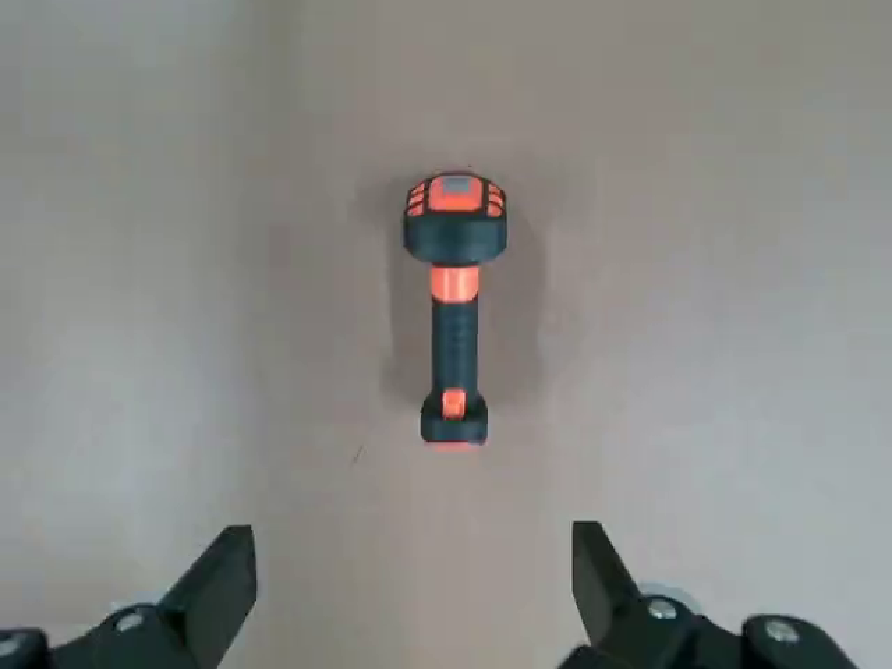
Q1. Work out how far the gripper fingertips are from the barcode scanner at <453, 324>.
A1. About 207 mm straight-line.

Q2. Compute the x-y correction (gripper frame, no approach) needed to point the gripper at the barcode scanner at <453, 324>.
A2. Move 12 mm right and 40 mm up.

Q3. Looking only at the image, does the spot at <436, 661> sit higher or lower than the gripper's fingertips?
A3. The spot at <436, 661> is lower in the image.

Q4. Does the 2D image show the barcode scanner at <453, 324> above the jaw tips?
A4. Yes.

